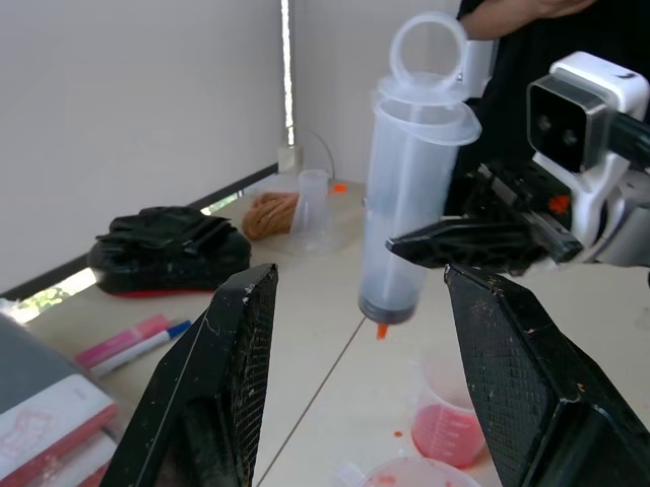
1. What's the depth of the point at column 493, row 208 in this frame? Report lengths in centimetres. Answer in a sentence.
The camera sees the point at column 493, row 208 at a depth of 22.6 cm.
2. The point at column 177, row 384 — depth? Report lengths in centimetres. Answer in a sentence.
From the lens, the point at column 177, row 384 is about 6.3 cm away.
3. Give me the range from the camera to the point at column 615, row 398. Report lengths in centimetres. Answer in a sentence.
The point at column 615, row 398 sits 6.0 cm from the camera.
4. What is the depth value of the point at column 109, row 277? Report lengths in centimetres. Answer in a sentence.
The camera depth at the point at column 109, row 277 is 53.7 cm.
5. which of the point at column 634, row 116 and the point at column 253, row 310 does the camera see from farther away
Answer in a sentence.
As for the point at column 634, row 116 and the point at column 253, row 310, the farther away is the point at column 634, row 116.
6. Compute the norm of the vector from the point at column 634, row 116 to the point at column 177, row 384. Report lengths in centimetres. Answer in a sentence.
As the crow flies, the point at column 634, row 116 to the point at column 177, row 384 is 20.8 cm.
